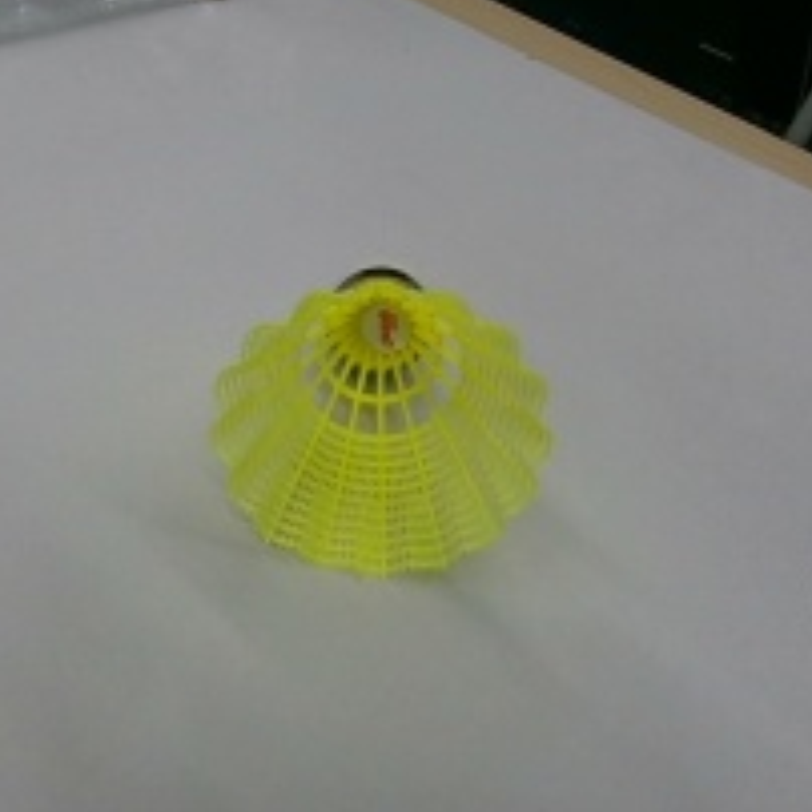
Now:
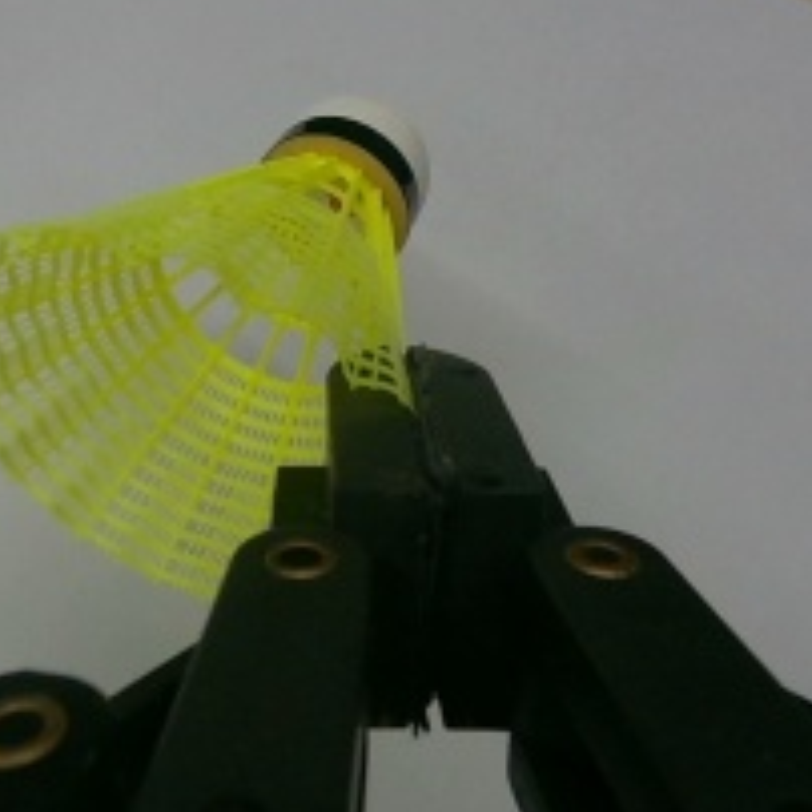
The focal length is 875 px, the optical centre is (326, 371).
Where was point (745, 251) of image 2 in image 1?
[775, 338]
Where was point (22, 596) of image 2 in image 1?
[206, 512]
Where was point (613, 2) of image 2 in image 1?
[649, 163]
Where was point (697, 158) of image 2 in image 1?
[729, 272]
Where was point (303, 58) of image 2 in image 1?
[410, 168]
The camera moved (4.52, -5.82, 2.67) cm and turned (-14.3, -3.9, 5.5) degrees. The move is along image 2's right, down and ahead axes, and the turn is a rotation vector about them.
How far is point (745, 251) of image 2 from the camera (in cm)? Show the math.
Same point in image 1: (775, 338)
Lens distortion: small
Without the rotation = (775, 338) rotated by (14.3, 3.9, -5.5) degrees = (861, 56)
Disparity in y = 56 − 251 = -195 px
Pixels from centre = 56 − 371 = -315 px
Depth = (focal length × move down − pixels from centre × move ahead) / disparity = (875 × (-5.82) − (-315) × 2.67) / (-195) = (-5092.5 − (-841.05)) / (-195) = -4251.45 / (-195) = 21.8 cm
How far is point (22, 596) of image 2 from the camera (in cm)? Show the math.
Same point in image 1: (206, 512)
Lens distortion: small
Without the rotation = (206, 512) rotated by (14.3, 3.9, -5.5) degrees = (271, 300)
Disparity in y = 300 − 596 = -296 px
Pixels from centre = 300 − 371 = -71 px
Depth = (focal length × move down − pixels from centre × move ahead) / disparity = (875 × (-5.82) − (-71) × 2.67) / (-296) = (-5092.5 − (-189.57)) / (-296) = -4902.93 / (-296) = 16.6 cm
